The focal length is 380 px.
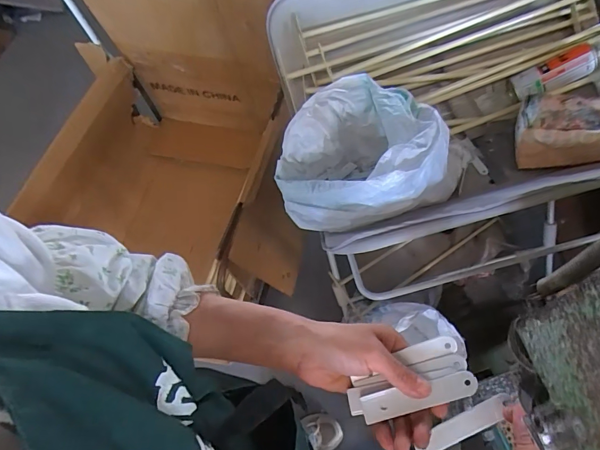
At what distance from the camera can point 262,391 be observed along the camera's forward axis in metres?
0.434

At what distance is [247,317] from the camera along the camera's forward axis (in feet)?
1.167

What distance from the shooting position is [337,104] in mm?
666

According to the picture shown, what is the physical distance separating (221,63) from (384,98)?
886 mm

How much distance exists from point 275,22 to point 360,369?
0.838 meters

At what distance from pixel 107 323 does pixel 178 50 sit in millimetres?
1272

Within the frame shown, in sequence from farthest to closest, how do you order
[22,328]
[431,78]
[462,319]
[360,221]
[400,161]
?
[462,319] → [431,78] → [360,221] → [400,161] → [22,328]

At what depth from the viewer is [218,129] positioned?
1.669 meters

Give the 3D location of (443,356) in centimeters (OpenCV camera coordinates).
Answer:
(12.6, 11.5, 32.4)

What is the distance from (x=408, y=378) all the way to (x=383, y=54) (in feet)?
2.284

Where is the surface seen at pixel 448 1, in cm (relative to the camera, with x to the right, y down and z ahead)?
(34.6, -52.1, 86.6)

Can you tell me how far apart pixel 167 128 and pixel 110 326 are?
1.573 metres

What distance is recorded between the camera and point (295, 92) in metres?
1.000

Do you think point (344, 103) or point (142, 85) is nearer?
point (344, 103)

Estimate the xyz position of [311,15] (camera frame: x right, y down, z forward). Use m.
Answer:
(0.031, -0.521, 0.963)

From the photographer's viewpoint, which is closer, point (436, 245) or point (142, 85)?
point (436, 245)

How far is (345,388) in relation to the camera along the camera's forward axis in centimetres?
34.0

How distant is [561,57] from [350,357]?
0.823 meters

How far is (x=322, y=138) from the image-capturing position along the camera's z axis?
663 millimetres

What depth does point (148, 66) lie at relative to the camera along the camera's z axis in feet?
4.756

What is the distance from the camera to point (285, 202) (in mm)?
714

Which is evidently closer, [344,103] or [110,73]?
[344,103]

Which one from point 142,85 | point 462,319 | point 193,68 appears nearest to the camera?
point 462,319
